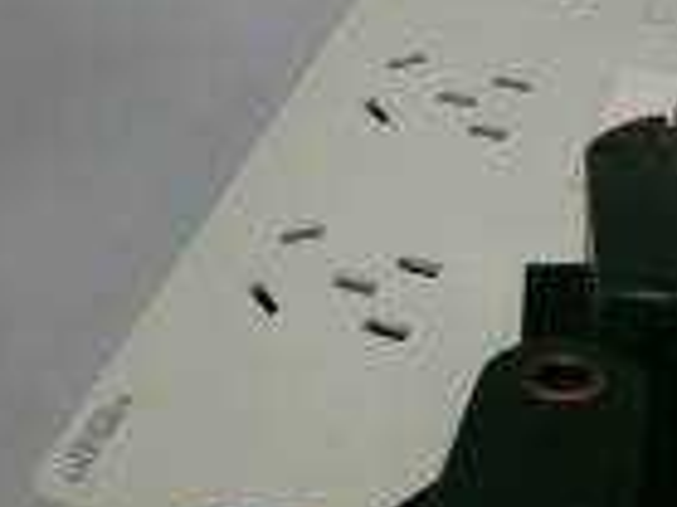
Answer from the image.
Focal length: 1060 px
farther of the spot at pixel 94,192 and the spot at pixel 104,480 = the spot at pixel 94,192
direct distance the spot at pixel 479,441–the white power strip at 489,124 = 13.6 centimetres
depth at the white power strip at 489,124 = 19.7 centimetres
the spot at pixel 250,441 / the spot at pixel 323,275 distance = 3.1 centimetres
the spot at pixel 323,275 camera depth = 18.8 centimetres
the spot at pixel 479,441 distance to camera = 6.7 centimetres
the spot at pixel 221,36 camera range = 27.0 centimetres
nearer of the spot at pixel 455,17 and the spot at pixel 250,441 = the spot at pixel 250,441
